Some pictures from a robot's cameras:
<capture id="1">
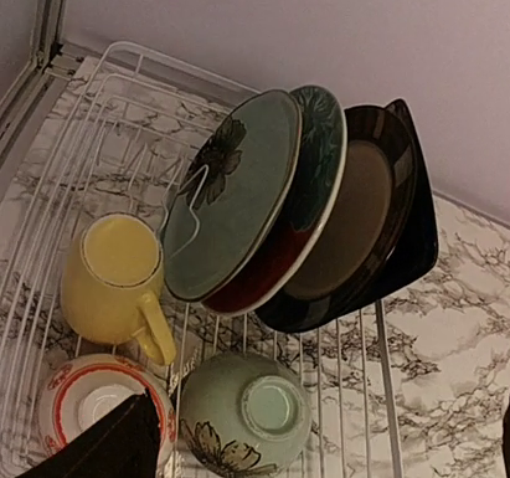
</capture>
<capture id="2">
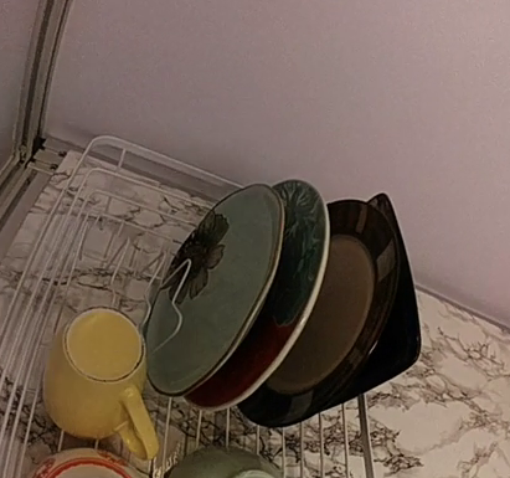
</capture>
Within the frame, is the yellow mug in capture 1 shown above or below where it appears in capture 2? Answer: above
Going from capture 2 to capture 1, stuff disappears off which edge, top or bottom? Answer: top
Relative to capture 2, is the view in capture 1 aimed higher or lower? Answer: lower
